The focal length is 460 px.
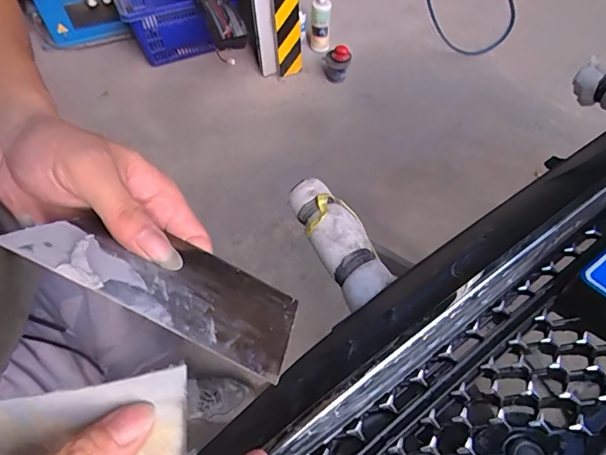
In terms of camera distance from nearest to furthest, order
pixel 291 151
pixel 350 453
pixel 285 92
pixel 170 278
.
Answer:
pixel 170 278 < pixel 350 453 < pixel 291 151 < pixel 285 92

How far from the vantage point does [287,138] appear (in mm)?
1467

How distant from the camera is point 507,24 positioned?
4.716 feet

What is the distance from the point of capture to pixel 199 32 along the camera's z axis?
1662mm

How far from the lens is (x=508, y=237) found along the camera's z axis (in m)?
0.45

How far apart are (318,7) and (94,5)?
78.0 centimetres

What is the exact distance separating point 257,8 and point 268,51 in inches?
6.47

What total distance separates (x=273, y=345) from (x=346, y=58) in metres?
1.46

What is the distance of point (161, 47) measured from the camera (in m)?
1.63

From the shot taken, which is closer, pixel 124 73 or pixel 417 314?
pixel 417 314

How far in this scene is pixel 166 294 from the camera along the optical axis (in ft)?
0.79

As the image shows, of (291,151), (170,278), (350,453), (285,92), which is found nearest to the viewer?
(170,278)

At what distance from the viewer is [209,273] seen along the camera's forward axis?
273 mm

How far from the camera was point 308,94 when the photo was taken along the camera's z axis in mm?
1538

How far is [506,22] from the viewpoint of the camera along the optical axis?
1420mm

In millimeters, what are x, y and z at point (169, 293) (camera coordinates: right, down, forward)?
(-69, 34, 242)

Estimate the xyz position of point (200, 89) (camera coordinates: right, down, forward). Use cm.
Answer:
(-35.8, -48.6, 164.3)

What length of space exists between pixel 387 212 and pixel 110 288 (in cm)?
128.3

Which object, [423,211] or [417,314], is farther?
[423,211]

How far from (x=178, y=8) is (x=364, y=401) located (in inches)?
61.33

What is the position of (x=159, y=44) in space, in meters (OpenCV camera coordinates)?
(-0.494, -0.632, 1.622)

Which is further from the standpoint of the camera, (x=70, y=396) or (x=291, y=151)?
(x=291, y=151)

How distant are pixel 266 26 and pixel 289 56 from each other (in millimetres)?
132
